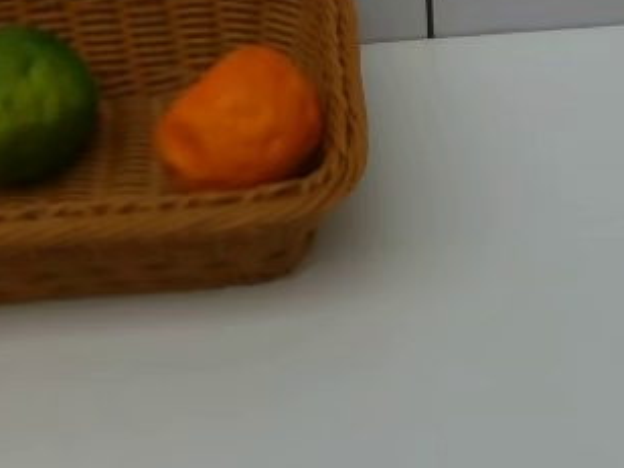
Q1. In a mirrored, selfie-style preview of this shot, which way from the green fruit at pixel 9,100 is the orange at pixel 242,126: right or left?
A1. left

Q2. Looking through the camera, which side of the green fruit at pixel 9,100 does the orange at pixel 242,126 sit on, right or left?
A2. right

